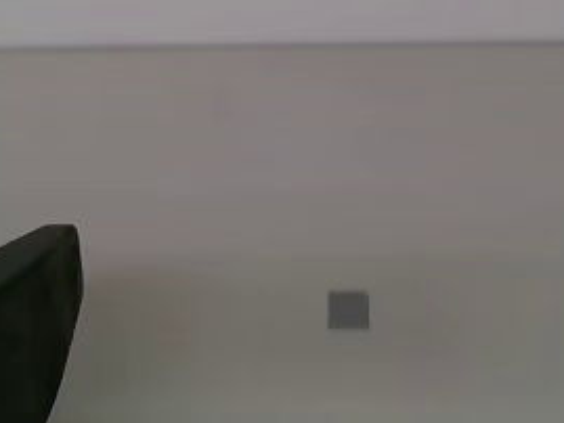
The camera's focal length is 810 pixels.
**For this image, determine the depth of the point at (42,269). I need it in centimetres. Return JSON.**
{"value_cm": 9.6}

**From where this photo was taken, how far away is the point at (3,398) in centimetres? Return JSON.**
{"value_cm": 8.9}

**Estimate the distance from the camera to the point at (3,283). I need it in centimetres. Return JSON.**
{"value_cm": 8.7}

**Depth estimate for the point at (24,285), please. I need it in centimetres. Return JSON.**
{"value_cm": 9.1}

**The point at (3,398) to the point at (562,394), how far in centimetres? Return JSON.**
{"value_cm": 42.2}

